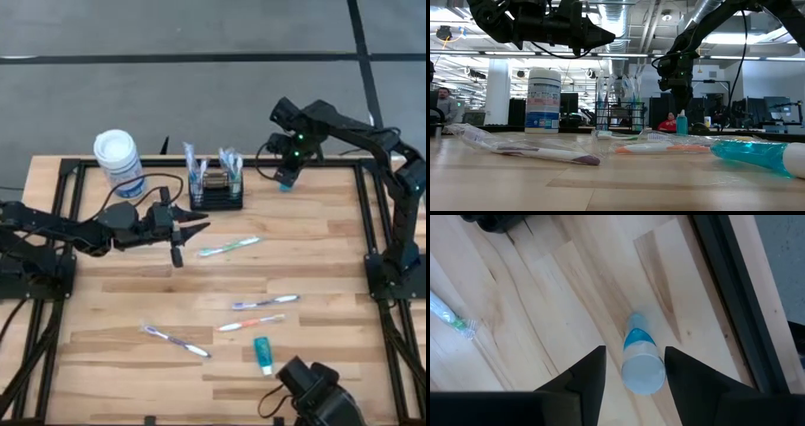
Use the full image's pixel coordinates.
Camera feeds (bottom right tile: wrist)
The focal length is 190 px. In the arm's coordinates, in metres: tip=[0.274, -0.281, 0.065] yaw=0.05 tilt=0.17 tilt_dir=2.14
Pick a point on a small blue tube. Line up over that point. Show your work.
Small blue tube: at (639, 364)
Spot straight below the gripper: (636, 353)
Error right in the picture ≈ 0.001 m
Error up in the picture ≈ -0.001 m
Picture right, in the arm's axes = (cos(yaw), sin(yaw)) = (cos(0.05), sin(0.05)) = (0.999, 0.050)
Picture up, in the arm's axes = (-sin(yaw), cos(yaw)) = (-0.050, 0.999)
Move = error right · picture right + error up · picture up = 0.001 · (0.999, 0.050) + (-0.001) · (-0.050, 0.999) = (0.001, -0.001) m
Goal = tip + move = (0.274, -0.281) + (0.001, -0.001) = (0.275, -0.282) m
Length of the move = √(0.001² + (-0.001)²) = 0.001 m
Lined up before moving (within 0.02 m)? 0.001 < 0.02, so yes
